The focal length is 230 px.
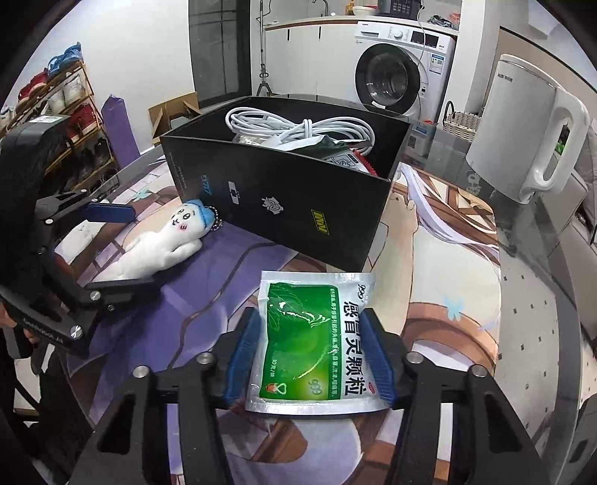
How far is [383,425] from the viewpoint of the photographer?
9.2 centimetres

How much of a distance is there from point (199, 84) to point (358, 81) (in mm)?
1491

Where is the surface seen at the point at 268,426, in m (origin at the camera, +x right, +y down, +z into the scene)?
(-0.021, 0.084, 0.091)

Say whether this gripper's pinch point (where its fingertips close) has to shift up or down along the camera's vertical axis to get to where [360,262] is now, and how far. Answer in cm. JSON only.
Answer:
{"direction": "up", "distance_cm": 3.4}

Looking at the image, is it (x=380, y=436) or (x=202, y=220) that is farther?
(x=202, y=220)

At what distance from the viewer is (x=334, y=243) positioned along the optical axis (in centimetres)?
13.6

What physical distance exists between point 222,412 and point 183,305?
0.236ft

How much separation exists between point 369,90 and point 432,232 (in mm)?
1354

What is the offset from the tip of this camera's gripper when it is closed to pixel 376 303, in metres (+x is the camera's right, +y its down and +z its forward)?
(0.041, -0.008, 0.008)

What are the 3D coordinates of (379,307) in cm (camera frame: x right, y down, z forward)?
(4.3, 3.0, 13.6)

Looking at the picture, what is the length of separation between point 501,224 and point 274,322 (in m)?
0.281

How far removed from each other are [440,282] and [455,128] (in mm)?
934

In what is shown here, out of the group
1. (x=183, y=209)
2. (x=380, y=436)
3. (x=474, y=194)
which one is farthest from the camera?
(x=474, y=194)

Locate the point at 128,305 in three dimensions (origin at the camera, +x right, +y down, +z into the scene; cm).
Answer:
(-11.1, 2.9, 10.5)

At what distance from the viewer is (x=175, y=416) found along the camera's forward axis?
0.087 meters

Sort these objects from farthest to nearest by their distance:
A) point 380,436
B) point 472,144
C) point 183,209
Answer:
point 472,144, point 183,209, point 380,436

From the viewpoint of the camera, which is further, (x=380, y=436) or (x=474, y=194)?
(x=474, y=194)

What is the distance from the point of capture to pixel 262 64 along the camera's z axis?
159.2cm

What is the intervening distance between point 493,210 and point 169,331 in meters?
0.354

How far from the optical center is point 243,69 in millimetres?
1610

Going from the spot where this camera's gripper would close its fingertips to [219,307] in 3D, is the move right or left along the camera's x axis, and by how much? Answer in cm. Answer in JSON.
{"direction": "left", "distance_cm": 5.7}

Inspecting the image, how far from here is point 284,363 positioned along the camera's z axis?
0.104m

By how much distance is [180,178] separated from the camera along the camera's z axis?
16.1 cm

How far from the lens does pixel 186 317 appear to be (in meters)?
0.125

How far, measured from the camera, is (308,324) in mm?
112

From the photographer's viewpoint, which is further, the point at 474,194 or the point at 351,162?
the point at 474,194

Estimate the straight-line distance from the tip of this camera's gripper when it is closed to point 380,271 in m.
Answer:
0.060
